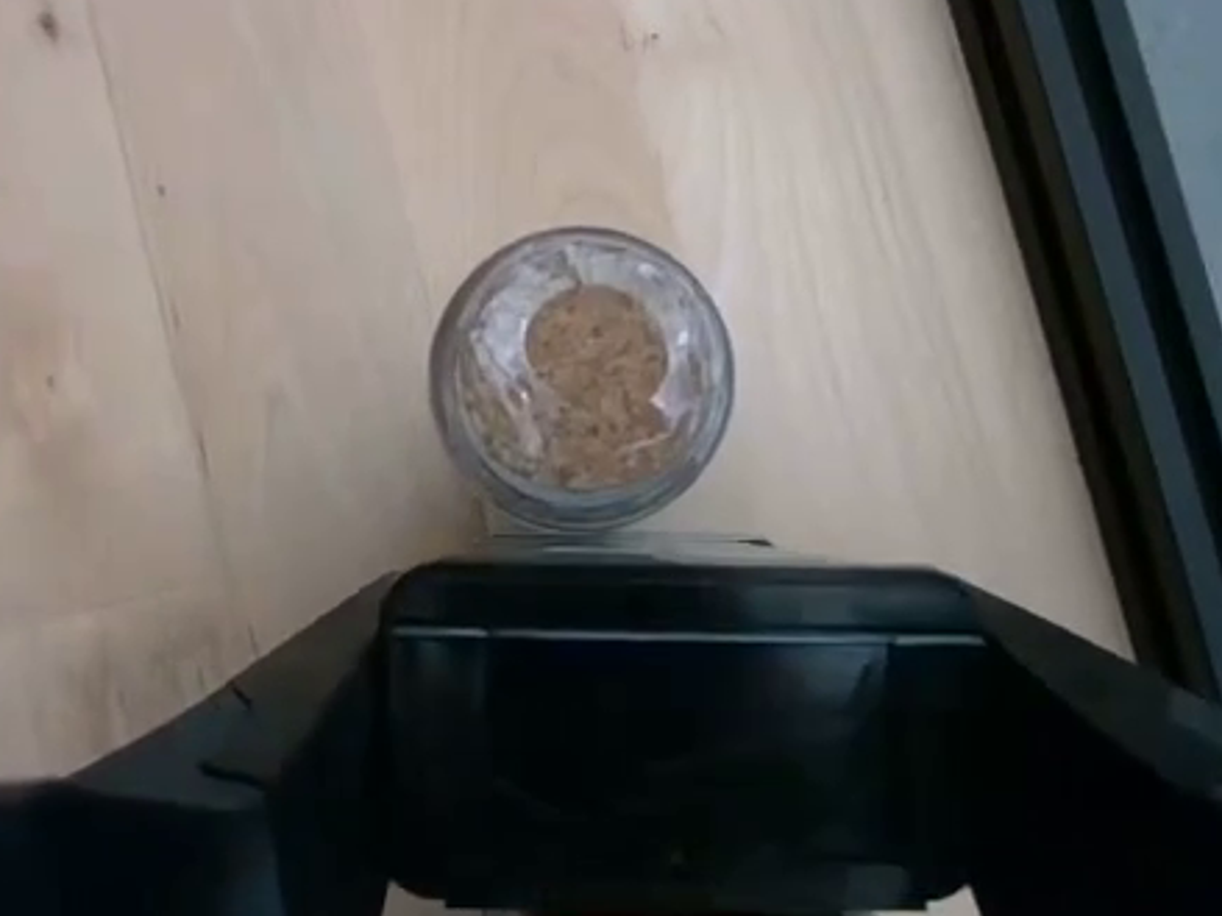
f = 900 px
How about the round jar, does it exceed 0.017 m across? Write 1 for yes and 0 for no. 1
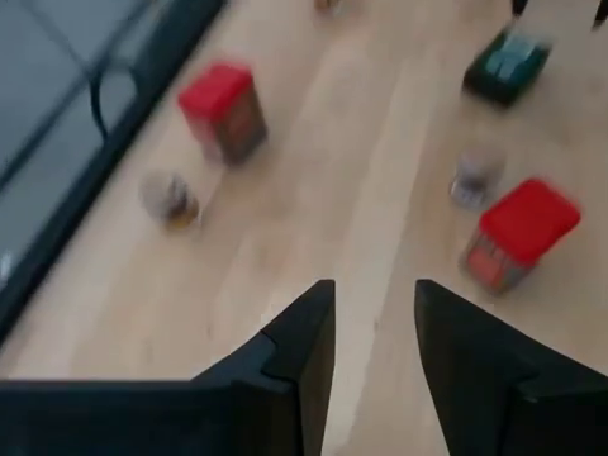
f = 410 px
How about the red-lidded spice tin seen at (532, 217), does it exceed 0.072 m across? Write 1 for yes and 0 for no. 0
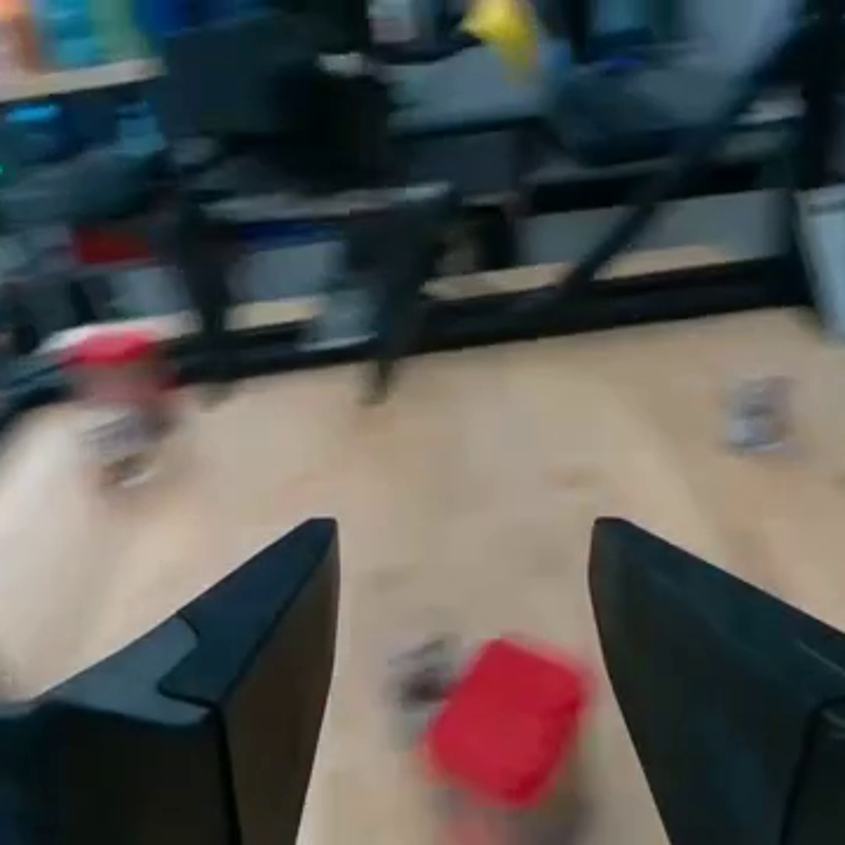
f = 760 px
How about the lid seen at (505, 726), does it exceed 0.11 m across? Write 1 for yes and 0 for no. 0
